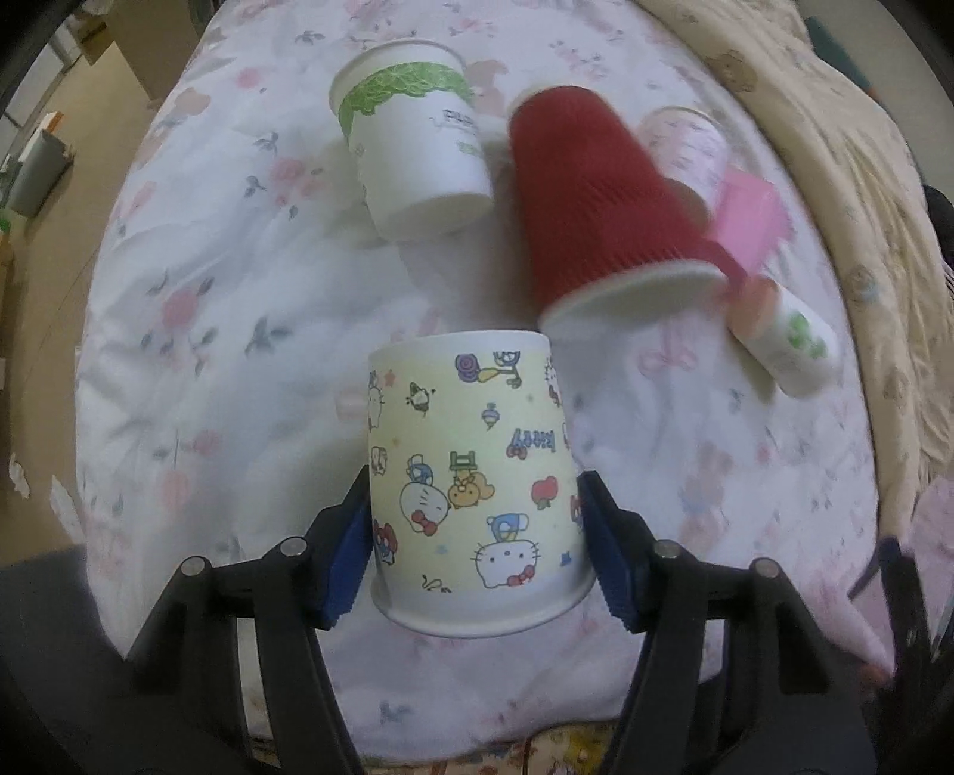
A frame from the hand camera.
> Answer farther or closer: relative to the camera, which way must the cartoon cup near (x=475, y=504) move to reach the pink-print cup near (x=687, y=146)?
farther
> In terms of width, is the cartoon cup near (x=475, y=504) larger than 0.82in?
yes
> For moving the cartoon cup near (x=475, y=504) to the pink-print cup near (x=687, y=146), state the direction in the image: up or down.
up
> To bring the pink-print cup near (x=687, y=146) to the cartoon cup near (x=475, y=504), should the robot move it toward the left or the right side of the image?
left
